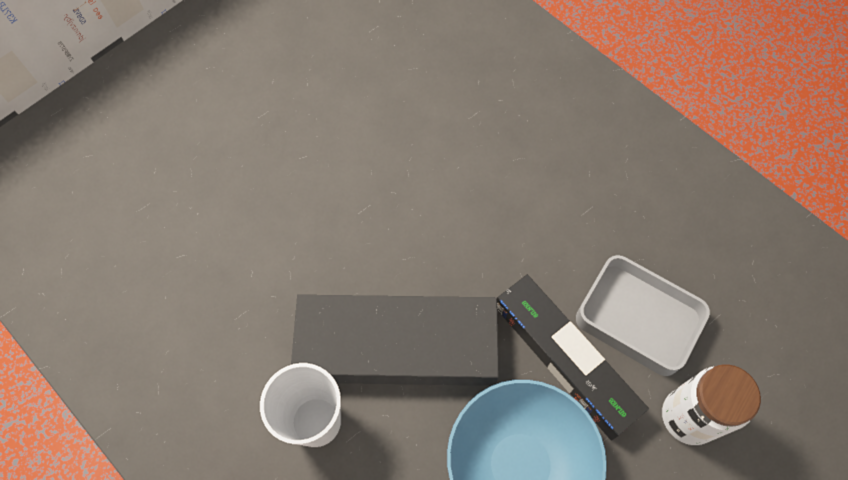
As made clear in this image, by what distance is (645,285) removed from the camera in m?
0.88

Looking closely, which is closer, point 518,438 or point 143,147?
point 518,438

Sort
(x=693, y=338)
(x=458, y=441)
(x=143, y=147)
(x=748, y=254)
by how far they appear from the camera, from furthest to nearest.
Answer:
(x=143, y=147) → (x=748, y=254) → (x=693, y=338) → (x=458, y=441)

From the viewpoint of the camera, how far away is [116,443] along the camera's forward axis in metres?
0.82

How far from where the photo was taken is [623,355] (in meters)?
0.85

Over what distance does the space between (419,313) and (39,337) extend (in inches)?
17.45

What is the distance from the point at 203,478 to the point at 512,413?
0.34 metres

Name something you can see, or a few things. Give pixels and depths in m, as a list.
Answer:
- tray (643, 315): 0.868 m
- jar (711, 404): 0.707 m

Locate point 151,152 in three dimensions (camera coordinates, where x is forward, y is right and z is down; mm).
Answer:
(963, -350, -112)

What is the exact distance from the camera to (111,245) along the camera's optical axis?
912 millimetres

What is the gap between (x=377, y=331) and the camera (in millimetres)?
822

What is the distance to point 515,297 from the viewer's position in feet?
2.76

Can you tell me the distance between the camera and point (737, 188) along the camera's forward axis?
93.5 cm

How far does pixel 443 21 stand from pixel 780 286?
0.56 m

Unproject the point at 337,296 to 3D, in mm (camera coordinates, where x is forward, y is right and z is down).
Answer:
(838, -97, 63)

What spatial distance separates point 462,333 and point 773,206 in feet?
1.41

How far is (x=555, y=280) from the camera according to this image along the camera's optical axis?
2.918 ft

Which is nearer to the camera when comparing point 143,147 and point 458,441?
point 458,441
